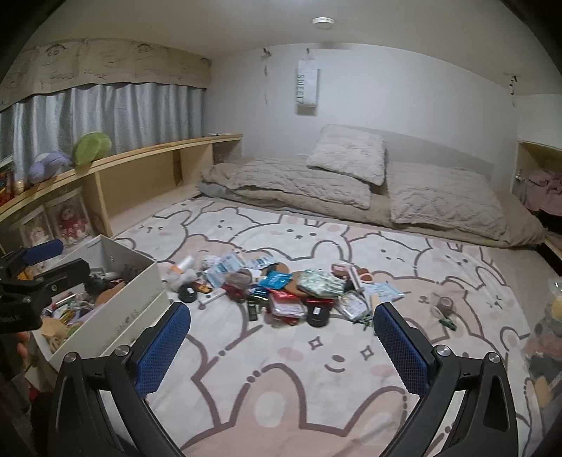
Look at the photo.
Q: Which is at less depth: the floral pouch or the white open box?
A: the white open box
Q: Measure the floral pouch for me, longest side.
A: approximately 4.3 inches
